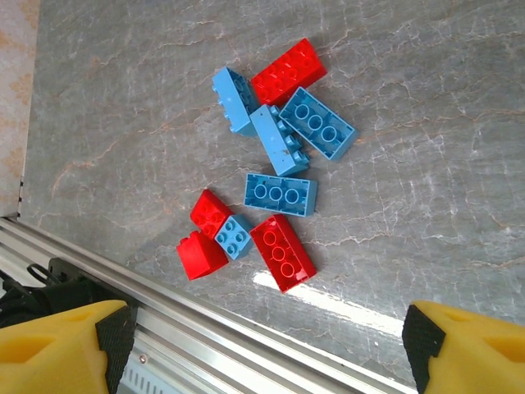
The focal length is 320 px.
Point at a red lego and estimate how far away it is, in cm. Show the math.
Pixel: (276, 240)
Edge pixels: (265, 221), (299, 282)
Size in the image = √((299 − 265)² + (282 − 221)²) = 70 px
Physical size ≈ 6.3 cm
Depth = focal length × physical size ÷ size in the image = 320 × 6.3 ÷ 70 = 28.8 cm
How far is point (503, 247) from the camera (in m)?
0.224
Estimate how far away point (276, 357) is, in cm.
31.5
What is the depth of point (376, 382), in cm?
26.7
